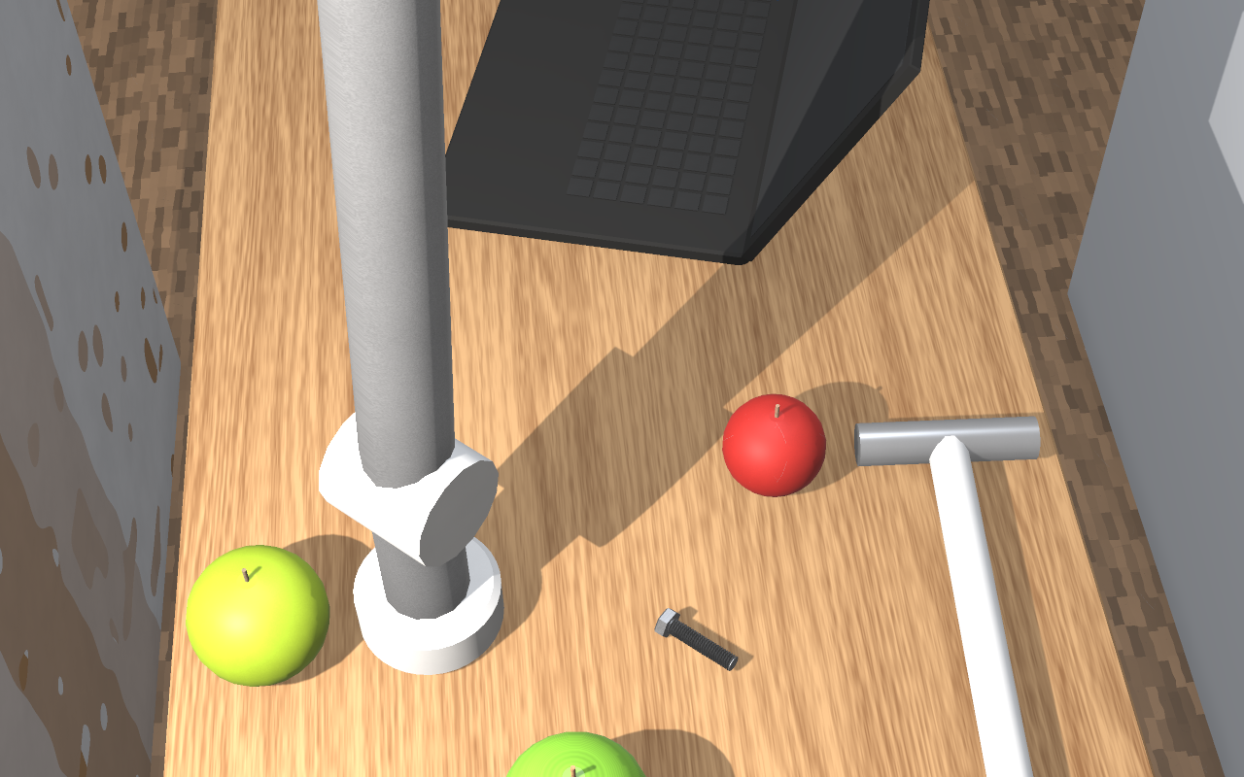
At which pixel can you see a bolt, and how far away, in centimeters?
(694,639), 104.9 centimeters

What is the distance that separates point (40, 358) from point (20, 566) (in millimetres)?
189

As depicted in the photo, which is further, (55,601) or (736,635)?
(55,601)

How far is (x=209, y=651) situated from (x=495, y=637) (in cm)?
16.2

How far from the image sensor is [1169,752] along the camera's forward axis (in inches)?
69.39

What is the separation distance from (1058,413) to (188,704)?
1.23 metres

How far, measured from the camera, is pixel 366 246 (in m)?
0.82

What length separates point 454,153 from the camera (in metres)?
1.30

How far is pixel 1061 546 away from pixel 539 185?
43.6 centimetres

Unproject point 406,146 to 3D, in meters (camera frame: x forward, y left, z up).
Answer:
(0.776, 0.091, 0.102)

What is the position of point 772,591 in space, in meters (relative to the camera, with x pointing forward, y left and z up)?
(1.082, -0.088, -0.120)

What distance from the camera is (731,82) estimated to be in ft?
4.40

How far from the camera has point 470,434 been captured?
45.58 inches

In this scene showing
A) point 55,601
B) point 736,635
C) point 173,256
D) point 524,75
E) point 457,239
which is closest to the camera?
point 736,635

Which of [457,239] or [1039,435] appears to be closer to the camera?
[1039,435]

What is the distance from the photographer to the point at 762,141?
1.30m

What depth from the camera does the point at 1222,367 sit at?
65.76 inches

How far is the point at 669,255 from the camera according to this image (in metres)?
1.25
